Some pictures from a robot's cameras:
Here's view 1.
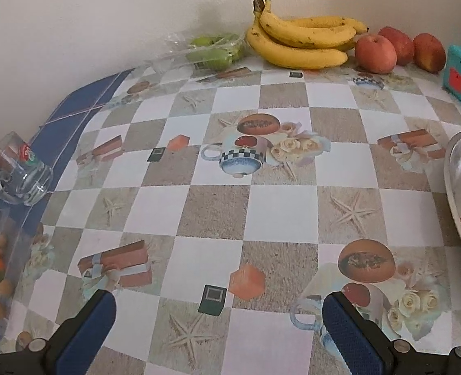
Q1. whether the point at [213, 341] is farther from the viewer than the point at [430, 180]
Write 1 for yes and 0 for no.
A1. 0

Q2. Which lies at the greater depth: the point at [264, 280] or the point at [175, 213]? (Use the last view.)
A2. the point at [175, 213]

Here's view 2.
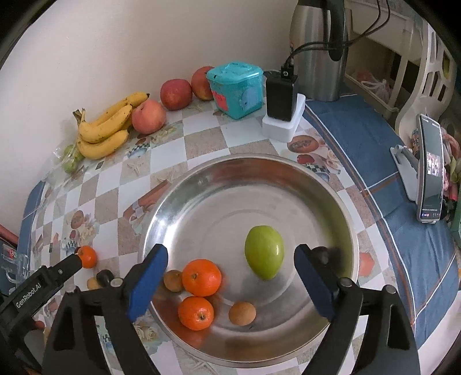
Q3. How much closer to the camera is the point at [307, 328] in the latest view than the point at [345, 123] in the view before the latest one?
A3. 5.9 inches

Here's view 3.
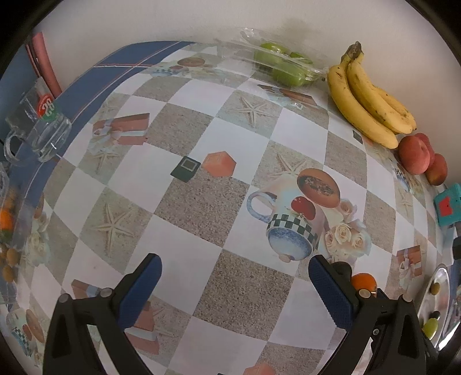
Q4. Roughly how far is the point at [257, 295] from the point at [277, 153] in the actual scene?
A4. 5.3 inches

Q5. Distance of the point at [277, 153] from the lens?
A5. 6.8 inches

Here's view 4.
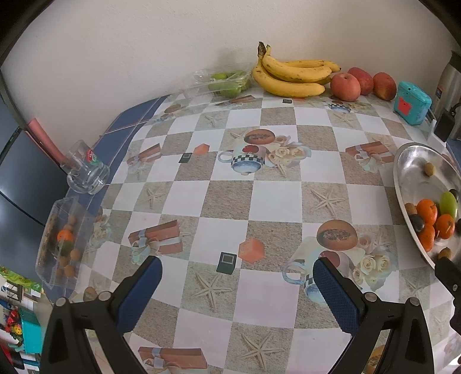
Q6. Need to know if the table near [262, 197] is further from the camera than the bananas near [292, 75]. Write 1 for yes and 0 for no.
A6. 0

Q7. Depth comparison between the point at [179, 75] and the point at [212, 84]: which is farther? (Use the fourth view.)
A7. the point at [179, 75]

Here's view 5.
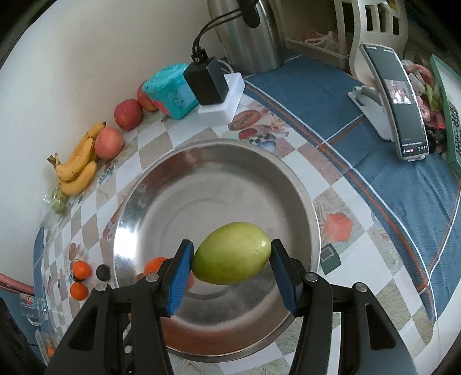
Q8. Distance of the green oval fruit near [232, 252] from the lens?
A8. 3.7 inches

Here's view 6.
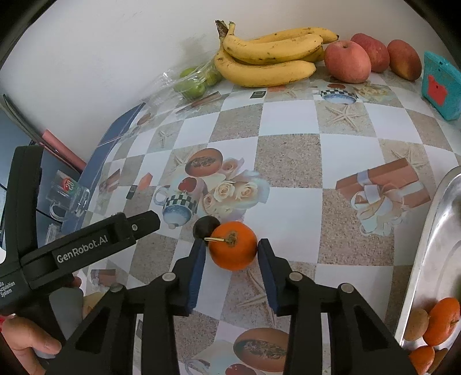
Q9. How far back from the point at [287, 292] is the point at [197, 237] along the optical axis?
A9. 3.0 inches

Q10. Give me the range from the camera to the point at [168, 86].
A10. 10.5 inches

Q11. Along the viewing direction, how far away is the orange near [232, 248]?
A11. 4.5 inches

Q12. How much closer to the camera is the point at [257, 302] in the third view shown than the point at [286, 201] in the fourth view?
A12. 3.9 inches

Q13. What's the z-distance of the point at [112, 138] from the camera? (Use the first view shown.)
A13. 14.2 inches

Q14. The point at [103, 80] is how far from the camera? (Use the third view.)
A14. 8.4 inches

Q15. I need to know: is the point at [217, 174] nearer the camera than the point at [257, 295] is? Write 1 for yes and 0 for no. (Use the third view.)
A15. 0

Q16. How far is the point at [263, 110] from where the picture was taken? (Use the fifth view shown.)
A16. 9.4 inches

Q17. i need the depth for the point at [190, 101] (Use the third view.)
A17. 7.3 inches

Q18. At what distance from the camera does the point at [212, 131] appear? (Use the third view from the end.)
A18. 13.5 inches

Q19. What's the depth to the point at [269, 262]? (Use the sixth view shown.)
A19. 3.6 inches

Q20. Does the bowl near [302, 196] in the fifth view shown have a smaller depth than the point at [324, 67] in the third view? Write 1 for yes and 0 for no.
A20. 1

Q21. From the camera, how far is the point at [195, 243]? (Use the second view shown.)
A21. 8.0 inches

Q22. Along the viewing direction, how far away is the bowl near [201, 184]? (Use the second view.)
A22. 8.6 inches

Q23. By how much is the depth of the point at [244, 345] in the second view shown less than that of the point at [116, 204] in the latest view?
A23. 4.9 inches

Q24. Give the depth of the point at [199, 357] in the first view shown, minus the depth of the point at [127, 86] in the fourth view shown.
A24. -14.5 inches

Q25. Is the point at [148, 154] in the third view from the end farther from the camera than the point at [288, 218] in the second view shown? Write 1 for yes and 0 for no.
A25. 1

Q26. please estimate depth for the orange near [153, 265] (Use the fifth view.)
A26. 6.2 inches

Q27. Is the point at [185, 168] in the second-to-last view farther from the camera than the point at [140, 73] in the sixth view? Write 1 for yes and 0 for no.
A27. 0

